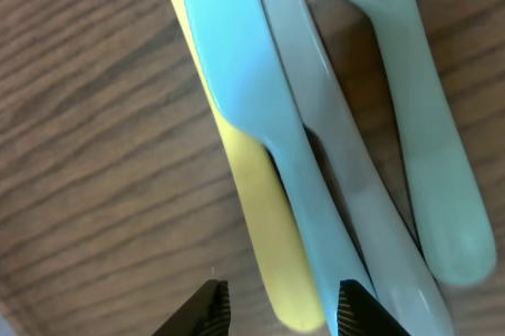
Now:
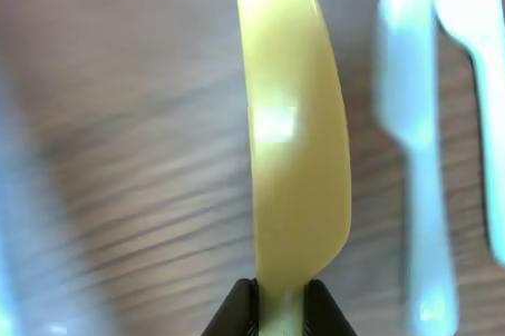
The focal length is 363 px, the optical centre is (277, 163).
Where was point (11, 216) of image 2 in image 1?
out of view
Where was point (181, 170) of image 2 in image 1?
[74, 183]
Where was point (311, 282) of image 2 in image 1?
on the gripper
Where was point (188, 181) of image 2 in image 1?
[86, 195]
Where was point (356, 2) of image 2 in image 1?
out of view
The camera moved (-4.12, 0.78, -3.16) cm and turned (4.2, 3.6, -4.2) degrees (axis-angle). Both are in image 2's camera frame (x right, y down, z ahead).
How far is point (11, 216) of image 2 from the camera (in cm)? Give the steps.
In image 1: out of view, so can't triangulate
Estimated depth ~ 17.1 cm
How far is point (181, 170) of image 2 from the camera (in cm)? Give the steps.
In image 1: (74, 183)
Lens distortion: small
Without the rotation = (74, 183) rotated by (-4.2, -3.6, 4.2) degrees = (40, 195)
Shift in x = 40 - 181 = -141 px
Pixels from centre = 40 - 277 = -237 px
Depth = (focal length * move right - pixels from centre * move ahead) / shift = (363 * (-4.12) - (-237) * (-3.16)) / (-141) = (-1495.56 - 748.92) / (-141) = -2244.48 / (-141) = 15.9 cm
